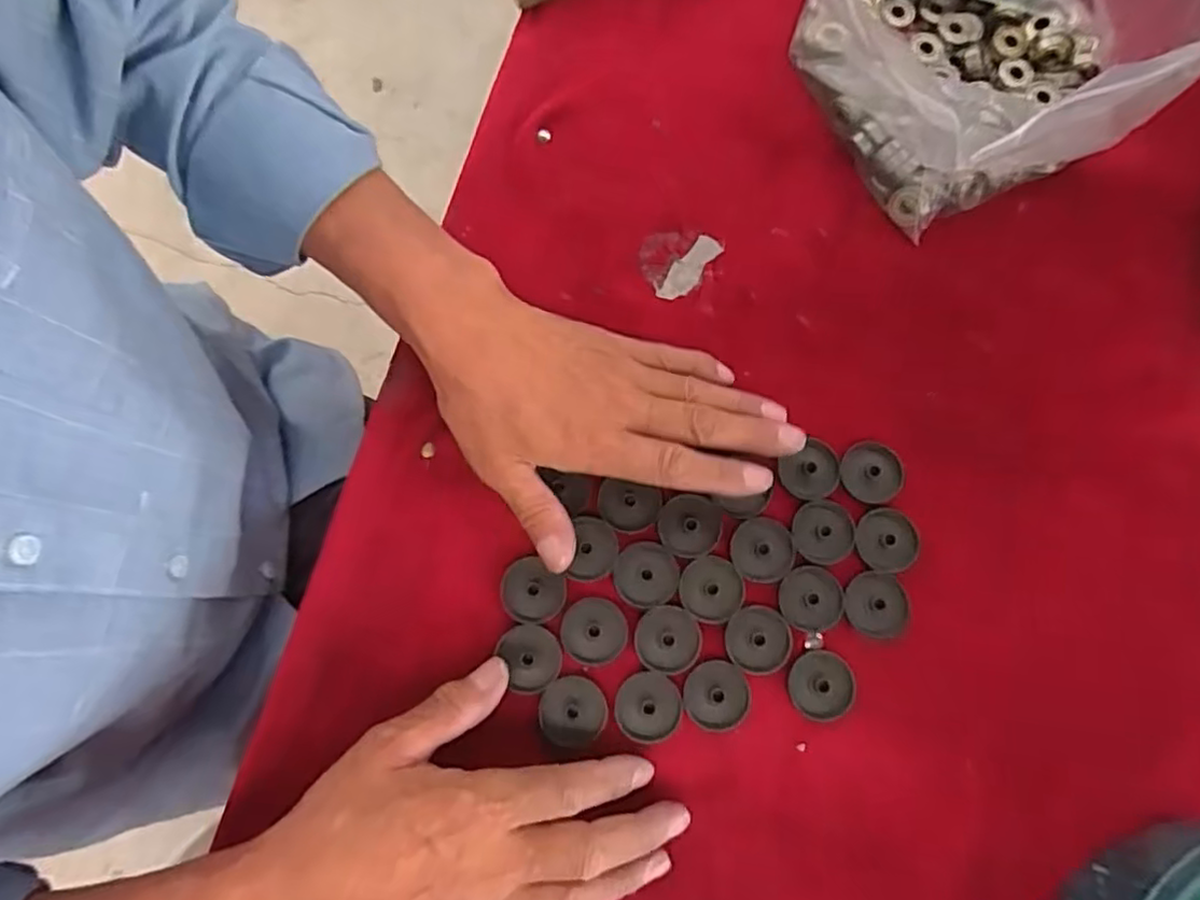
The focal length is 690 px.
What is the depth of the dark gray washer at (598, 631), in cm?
34.9
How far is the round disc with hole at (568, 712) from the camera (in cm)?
34.0
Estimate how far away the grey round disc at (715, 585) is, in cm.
35.4
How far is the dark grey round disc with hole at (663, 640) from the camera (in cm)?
34.9
